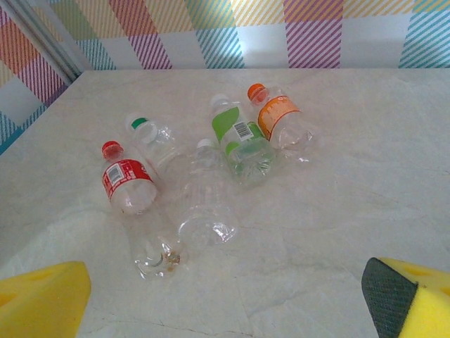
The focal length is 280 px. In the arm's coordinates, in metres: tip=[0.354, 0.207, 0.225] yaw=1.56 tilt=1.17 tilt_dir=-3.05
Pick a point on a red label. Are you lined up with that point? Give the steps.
Red label: pixel (130, 170)
Going straight down, the gripper lands: below the image
Error right in the image ≈ -0.165 m
Error up in the image ≈ 0.202 m
Image right, in the arm's axes = (cos(yaw), sin(yaw)) = (cos(1.56), sin(1.56)) = (0.011, 1.000)
Image up, in the arm's axes = (-sin(yaw), cos(yaw)) = (-1.000, 0.011)
Move = error right * image right + error up * image up = -0.165 * (0.011, 1.000) + 0.202 * (-1.000, 0.011) = (-0.204, -0.163) m
New position = tip + move = (0.354, 0.207) + (-0.204, -0.163) = (0.150, 0.044) m
Distance to move = sqrt((-0.204)^2 + (-0.163)^2) = 0.261 m
Lined up (within 0.02 m)? 0.261 >= 0.02, so no
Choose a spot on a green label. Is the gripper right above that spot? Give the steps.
Green label: pixel (228, 121)
Going straight down, the gripper lands: below the image
Error right in the image ≈ -0.031 m
Error up in the image ≈ 0.256 m
Image right, in the arm's axes = (cos(yaw), sin(yaw)) = (cos(1.56), sin(1.56)) = (0.011, 1.000)
Image up, in the arm's axes = (-sin(yaw), cos(yaw)) = (-1.000, 0.011)
Move = error right * image right + error up * image up = -0.031 * (0.011, 1.000) + 0.256 * (-1.000, 0.011) = (-0.256, -0.028) m
New position = tip + move = (0.354, 0.207) + (-0.256, -0.028) = (0.098, 0.179) m
Distance to move = sqrt((-0.256)^2 + (-0.028)^2) = 0.258 m
Lined up (within 0.02 m)? 0.258 >= 0.02, so no
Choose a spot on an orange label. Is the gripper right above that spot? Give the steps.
Orange label: pixel (276, 116)
Going straight down, the gripper lands: below the image
Error right in the image ≈ 0.032 m
Error up in the image ≈ 0.247 m
Image right, in the arm's axes = (cos(yaw), sin(yaw)) = (cos(1.56), sin(1.56)) = (0.011, 1.000)
Image up, in the arm's axes = (-sin(yaw), cos(yaw)) = (-1.000, 0.011)
Move = error right * image right + error up * image up = 0.032 * (0.011, 1.000) + 0.247 * (-1.000, 0.011) = (-0.247, 0.035) m
New position = tip + move = (0.354, 0.207) + (-0.247, 0.035) = (0.107, 0.242) m
Distance to move = sqrt((-0.247)^2 + 0.035^2) = 0.249 m
Lined up (within 0.02 m)? 0.249 >= 0.02, so no
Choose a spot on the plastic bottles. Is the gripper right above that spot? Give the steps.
Plastic bottles: pixel (239, 141)
Going straight down, the gripper lands: below the image
Error right in the image ≈ -0.017 m
Error up in the image ≈ 0.216 m
Image right, in the arm's axes = (cos(yaw), sin(yaw)) = (cos(1.56), sin(1.56)) = (0.011, 1.000)
Image up, in the arm's axes = (-sin(yaw), cos(yaw)) = (-1.000, 0.011)
Move = error right * image right + error up * image up = -0.017 * (0.011, 1.000) + 0.216 * (-1.000, 0.011) = (-0.216, -0.015) m
New position = tip + move = (0.354, 0.207) + (-0.216, -0.015) = (0.138, 0.192) m
Distance to move = sqrt((-0.216)^2 + (-0.015)^2) = 0.217 m
Lined up (within 0.02 m)? 0.217 >= 0.02, so no
